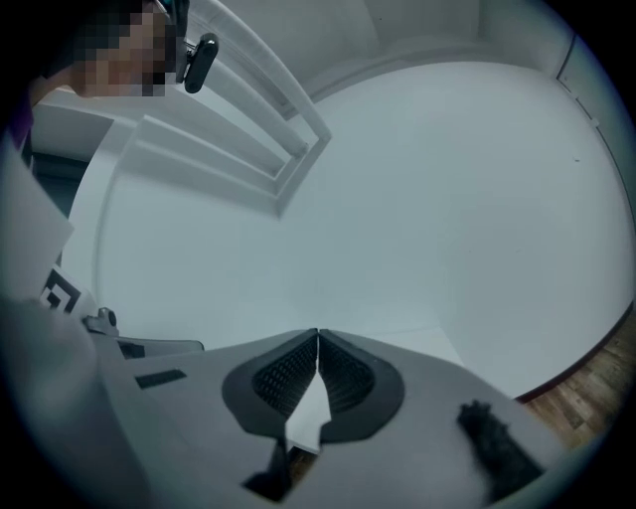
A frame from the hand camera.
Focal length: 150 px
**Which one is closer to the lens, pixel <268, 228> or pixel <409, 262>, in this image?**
pixel <409, 262>

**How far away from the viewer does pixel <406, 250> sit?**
~25.3 inches

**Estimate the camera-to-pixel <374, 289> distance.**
~27.8 inches

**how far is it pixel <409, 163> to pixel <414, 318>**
~30.4 inches

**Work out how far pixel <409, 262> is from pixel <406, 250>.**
~2.4 inches

